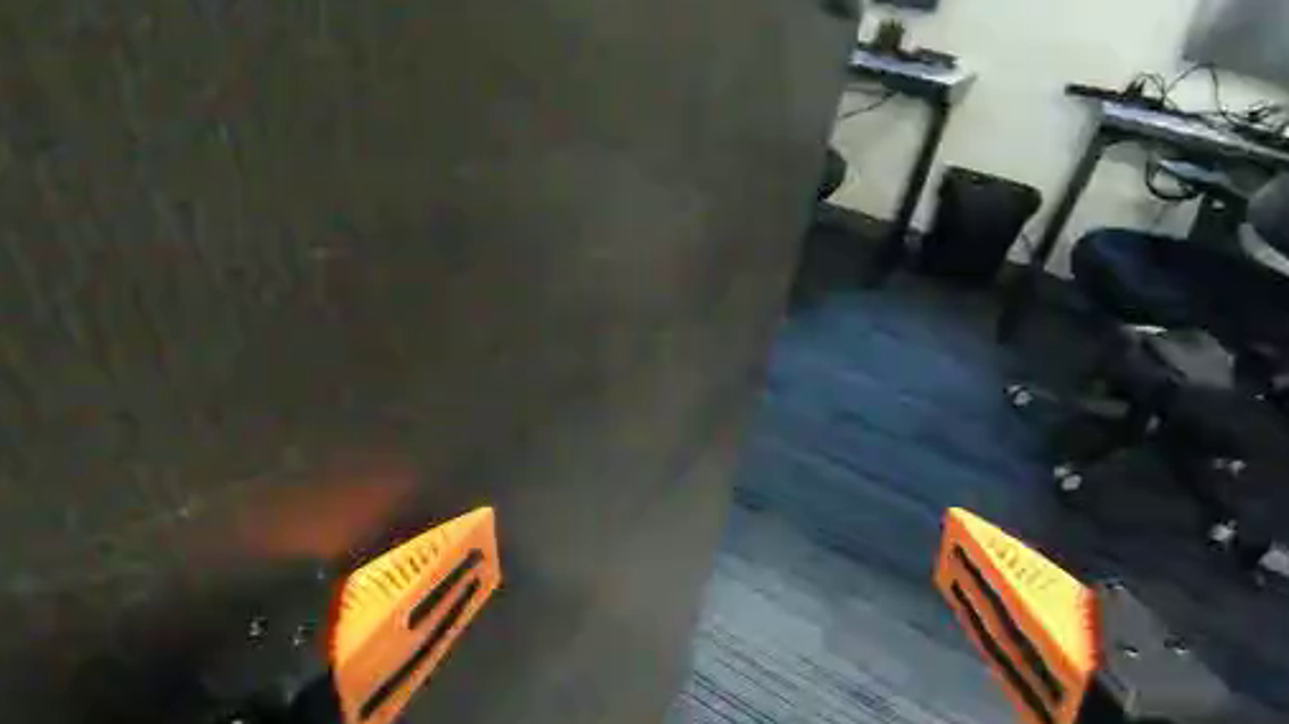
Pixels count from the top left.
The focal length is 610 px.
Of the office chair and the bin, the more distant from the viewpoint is the bin.
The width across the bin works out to 33 cm.
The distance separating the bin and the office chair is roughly 116 cm.
